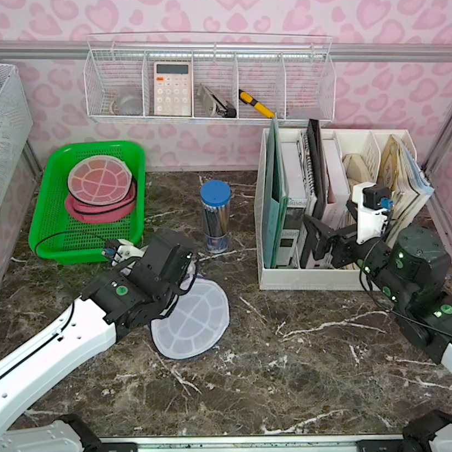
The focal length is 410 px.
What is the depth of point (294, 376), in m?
0.853
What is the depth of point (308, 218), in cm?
70.1
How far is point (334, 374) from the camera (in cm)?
85.6
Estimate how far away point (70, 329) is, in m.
0.493
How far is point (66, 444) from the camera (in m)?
0.610
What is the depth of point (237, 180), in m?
1.214
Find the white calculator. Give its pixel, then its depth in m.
(172, 82), 0.961 m
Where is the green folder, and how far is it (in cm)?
(275, 202), 74.8 cm
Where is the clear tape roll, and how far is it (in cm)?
(130, 104), 95.1 cm
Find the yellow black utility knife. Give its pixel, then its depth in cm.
(243, 96), 100.6 cm
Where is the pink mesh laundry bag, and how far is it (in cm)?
(101, 188), 114.4 cm
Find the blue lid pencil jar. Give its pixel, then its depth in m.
(214, 195), 0.902 m
